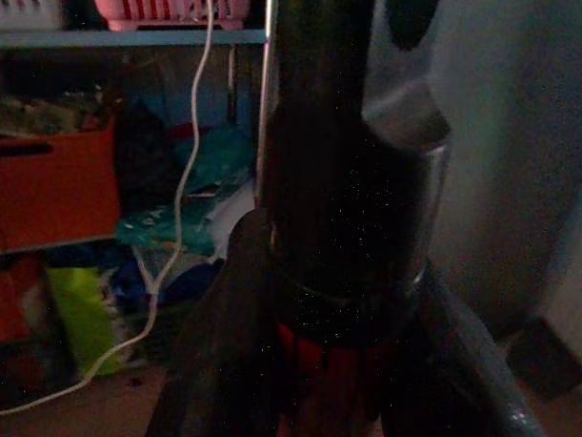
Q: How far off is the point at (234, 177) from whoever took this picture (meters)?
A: The depth is 0.883 m.
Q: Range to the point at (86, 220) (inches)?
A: 29.4 in, roughly.
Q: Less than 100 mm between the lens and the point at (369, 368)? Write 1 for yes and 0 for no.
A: 1
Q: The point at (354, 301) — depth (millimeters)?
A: Around 57 mm.
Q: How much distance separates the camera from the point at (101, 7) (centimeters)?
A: Somewhere near 59.0 cm.
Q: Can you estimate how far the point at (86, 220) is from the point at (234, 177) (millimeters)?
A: About 314 mm.
